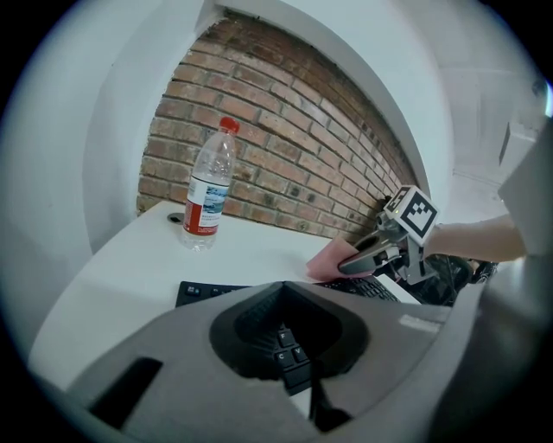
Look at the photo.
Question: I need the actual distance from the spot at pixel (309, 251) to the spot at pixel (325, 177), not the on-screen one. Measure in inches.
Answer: 11.7

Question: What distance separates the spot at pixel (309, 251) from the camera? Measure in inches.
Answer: 15.8

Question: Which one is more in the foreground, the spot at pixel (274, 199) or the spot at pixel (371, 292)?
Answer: spot at pixel (371, 292)

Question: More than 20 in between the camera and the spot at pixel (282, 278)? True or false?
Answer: False

